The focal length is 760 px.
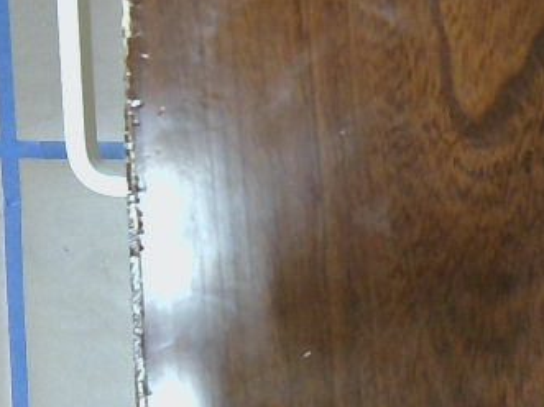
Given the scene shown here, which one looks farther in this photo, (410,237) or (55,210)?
(55,210)

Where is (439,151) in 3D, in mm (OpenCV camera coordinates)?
(48, -15, 217)

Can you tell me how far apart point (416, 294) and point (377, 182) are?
35 mm

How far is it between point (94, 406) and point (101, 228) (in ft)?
0.35

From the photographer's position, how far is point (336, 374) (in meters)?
0.23

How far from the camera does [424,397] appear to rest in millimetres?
226

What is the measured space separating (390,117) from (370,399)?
85 millimetres

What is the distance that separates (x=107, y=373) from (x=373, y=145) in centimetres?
29.6

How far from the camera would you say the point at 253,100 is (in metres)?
0.22

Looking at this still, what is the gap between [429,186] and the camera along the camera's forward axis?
8.60 inches

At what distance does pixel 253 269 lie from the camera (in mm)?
226

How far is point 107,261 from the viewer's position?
451mm

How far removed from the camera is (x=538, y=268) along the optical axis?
0.717ft

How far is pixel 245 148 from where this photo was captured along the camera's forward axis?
8.74 inches

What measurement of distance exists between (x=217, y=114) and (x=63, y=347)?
284mm

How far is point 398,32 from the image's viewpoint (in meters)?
0.21

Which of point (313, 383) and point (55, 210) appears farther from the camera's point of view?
point (55, 210)

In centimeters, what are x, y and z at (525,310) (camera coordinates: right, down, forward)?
(7.5, 3.2, 22.0)

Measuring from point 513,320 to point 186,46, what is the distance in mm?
124

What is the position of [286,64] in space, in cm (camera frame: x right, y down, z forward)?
(0.4, -3.9, 21.8)
